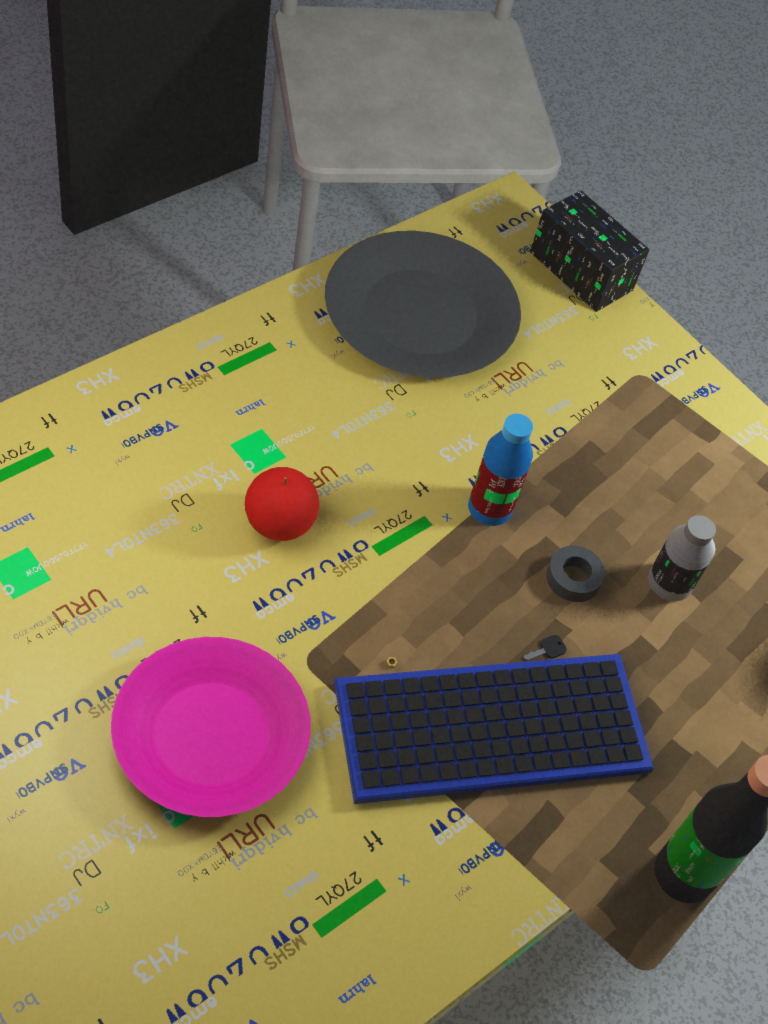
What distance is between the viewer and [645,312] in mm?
1756

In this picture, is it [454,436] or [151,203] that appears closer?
[454,436]

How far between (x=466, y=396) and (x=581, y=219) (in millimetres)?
287

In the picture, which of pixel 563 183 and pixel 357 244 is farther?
pixel 563 183

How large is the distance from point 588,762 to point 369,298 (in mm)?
645

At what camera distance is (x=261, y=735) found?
134.8 cm

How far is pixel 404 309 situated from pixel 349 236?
109.7cm

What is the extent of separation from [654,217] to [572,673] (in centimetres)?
171.8

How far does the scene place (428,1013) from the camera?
1222mm

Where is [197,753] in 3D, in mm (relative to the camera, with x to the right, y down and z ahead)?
(-178, 230, 1328)

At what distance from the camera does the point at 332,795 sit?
4.352ft

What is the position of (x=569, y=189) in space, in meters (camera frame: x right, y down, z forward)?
(0.389, -0.676, 2.918)

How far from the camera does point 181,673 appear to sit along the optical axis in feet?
4.486

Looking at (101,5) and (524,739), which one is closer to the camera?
(524,739)

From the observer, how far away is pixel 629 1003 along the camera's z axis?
195.3 centimetres

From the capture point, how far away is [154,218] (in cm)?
270.3

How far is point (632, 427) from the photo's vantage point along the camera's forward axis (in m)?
1.643

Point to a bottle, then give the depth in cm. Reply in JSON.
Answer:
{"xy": [502, 472], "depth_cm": 145.5}
